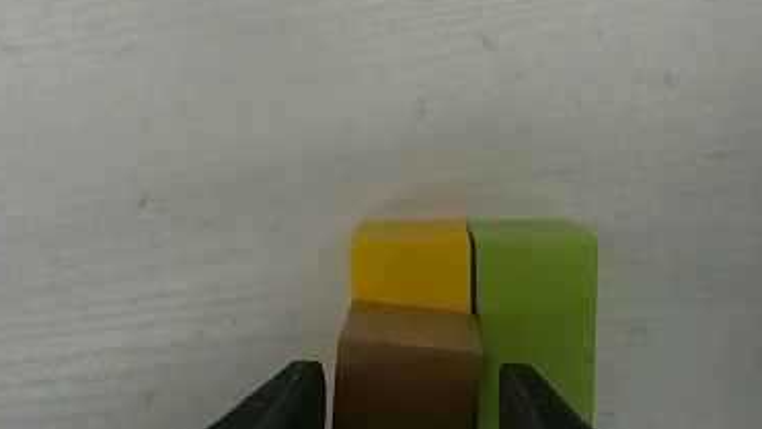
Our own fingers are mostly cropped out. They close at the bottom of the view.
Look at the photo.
How much further along its pointing direction must the tool tip go to reach the level of the lime green block at (537, 265), in centimetres?

2.9 centimeters.

Can you tell me the distance from the gripper's fingers to the brown block at (407, 362), in centimetres?

1.3 centimeters.

How far forward of the tool tip is the yellow block at (407, 261), along the tool axis, in centimetres?

3.1 centimeters.

To get my fingers lined up with the lime green block at (537, 265), which way and how far do I move sideways, in centimetres?

2.6 centimeters right.

Sighting down the gripper, is the yellow block at (407, 261) within 2.3 centimeters of that line? Yes or no?

Yes.

